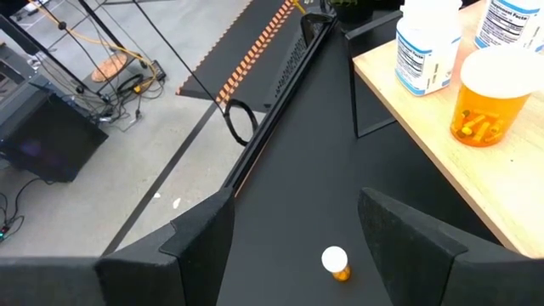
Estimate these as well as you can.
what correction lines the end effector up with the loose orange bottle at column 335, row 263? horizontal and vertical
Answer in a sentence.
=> You'd go 5.4 centimeters to the right and 15.0 centimeters down.
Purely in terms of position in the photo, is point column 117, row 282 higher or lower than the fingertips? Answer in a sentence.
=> Point column 117, row 282 is lower in the photo.
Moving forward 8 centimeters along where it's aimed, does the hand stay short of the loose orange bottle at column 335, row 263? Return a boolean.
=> true
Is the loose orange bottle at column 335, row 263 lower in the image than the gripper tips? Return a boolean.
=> True.
